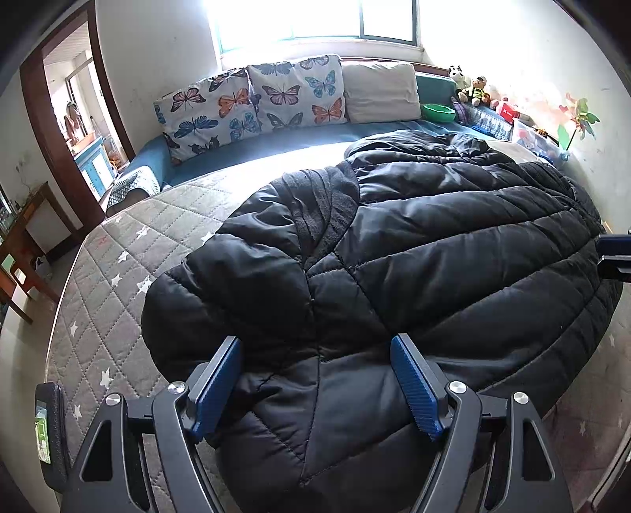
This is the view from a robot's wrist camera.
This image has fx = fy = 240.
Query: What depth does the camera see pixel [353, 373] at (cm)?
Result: 11.3
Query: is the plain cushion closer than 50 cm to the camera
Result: nope
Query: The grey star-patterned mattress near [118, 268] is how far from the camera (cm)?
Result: 28.1
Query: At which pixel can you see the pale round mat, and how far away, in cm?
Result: no pale round mat in this image
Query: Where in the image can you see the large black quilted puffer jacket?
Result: [414, 257]
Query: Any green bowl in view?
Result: yep
